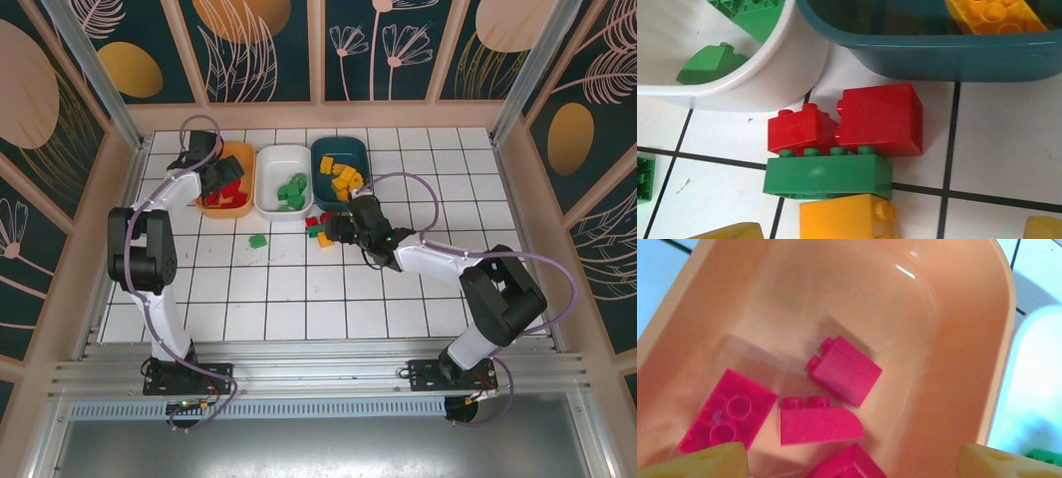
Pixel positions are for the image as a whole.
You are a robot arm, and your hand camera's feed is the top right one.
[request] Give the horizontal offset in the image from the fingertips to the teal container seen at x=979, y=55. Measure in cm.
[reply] Maybe 3.7 cm right.
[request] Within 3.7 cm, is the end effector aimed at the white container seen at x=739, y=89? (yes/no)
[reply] No.
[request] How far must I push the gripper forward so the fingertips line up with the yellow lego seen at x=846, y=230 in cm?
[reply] About 5.0 cm along the axis.
